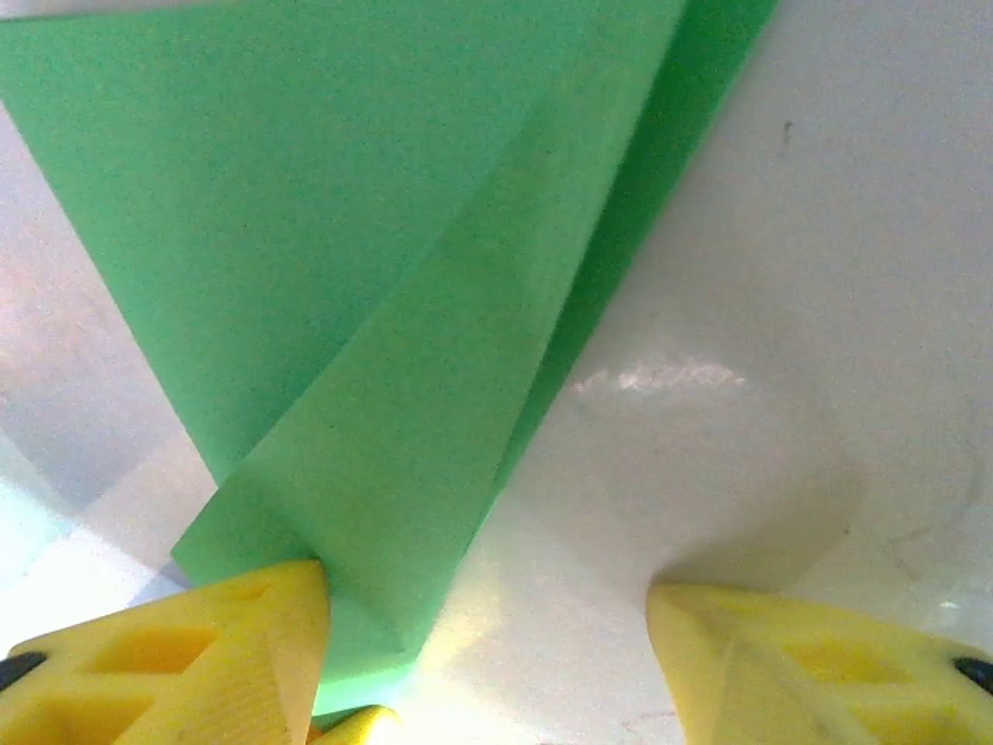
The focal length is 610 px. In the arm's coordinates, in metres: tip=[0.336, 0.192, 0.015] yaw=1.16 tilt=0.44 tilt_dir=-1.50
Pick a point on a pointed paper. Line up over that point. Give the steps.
Pointed paper: at (359, 233)
Where the gripper would land: (514, 564)
Gap right in the image ≈ -0.019 m
Gap up in the image ≈ 0.054 m
Image right, in the arm's axes = (cos(yaw), sin(yaw)) = (cos(1.16), sin(1.16)) = (0.399, 0.917)
Image up, in the arm's axes = (-sin(yaw), cos(yaw)) = (-0.917, 0.399)
Move = gap right × image right + gap up × image up = -0.019 × (0.399, 0.917) + 0.054 × (-0.917, 0.399) = (-0.057, 0.004) m
Target = tip + move = (0.336, 0.192) + (-0.057, 0.004) = (0.279, 0.196) m
Length of the move = √((-0.057)² + 0.004²) = 0.057 m
Lined up before the move (within 0.02 m)? 0.057 ≥ 0.02, so no
